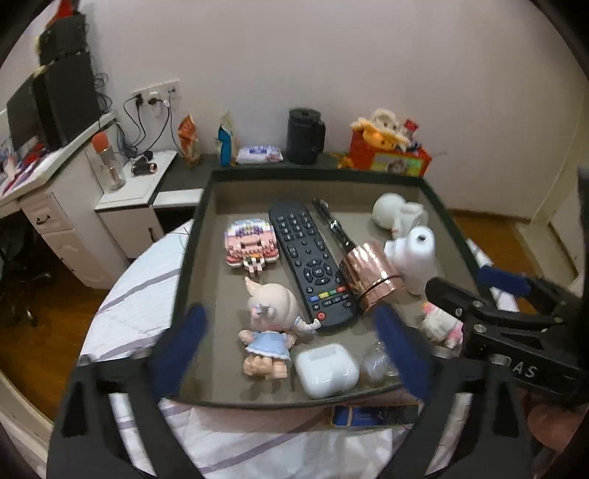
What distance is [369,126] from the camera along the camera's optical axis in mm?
726

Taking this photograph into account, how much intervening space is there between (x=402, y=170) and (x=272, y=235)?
2.820 feet

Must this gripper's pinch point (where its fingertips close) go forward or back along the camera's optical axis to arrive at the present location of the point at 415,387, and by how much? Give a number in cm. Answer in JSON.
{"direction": "back", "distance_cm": 6.8}

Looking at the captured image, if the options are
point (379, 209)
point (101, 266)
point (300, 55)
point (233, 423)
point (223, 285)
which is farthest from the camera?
point (101, 266)

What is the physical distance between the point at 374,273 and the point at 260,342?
0.107 meters

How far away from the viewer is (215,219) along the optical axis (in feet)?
0.851

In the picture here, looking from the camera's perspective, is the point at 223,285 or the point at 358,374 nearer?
the point at 358,374

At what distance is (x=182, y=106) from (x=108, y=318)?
3.113 ft

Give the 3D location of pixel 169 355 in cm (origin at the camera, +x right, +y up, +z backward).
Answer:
(-4.6, -4.4, -7.1)

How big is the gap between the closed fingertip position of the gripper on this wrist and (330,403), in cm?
6.9

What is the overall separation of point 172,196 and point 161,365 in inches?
32.84

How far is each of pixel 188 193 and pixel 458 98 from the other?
1.390 meters

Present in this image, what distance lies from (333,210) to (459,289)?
194 millimetres

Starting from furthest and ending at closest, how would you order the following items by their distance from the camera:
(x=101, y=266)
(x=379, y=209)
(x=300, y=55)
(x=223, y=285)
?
(x=101, y=266)
(x=300, y=55)
(x=379, y=209)
(x=223, y=285)

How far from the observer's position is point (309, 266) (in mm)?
211

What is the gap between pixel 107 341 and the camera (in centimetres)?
15.5

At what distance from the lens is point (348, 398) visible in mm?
107

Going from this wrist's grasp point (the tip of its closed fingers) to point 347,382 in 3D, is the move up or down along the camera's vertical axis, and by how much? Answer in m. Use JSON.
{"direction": "down", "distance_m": 0.061}

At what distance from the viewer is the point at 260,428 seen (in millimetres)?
130

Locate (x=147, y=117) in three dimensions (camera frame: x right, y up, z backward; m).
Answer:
(-0.649, 0.569, -0.774)

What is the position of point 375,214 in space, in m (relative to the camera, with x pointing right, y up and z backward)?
(0.103, 0.032, -0.255)

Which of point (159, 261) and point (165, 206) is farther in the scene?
point (165, 206)

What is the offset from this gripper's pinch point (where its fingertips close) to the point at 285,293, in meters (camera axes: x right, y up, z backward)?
(-0.003, -0.004, -0.038)

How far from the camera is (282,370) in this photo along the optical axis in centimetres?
14.2

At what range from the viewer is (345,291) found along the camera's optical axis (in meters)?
0.199

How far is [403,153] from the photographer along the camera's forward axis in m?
0.789
